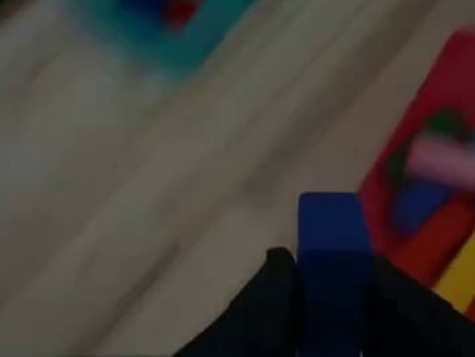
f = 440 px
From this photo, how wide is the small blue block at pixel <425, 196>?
About 2.7 centimetres.

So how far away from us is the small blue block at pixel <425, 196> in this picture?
About 31.3 centimetres.

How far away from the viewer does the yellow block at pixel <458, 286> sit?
About 29.8 centimetres.

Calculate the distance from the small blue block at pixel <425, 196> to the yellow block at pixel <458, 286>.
About 6.6 centimetres.

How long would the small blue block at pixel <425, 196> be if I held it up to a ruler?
About 4.7 centimetres.

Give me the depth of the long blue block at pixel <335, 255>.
About 8.5 centimetres.

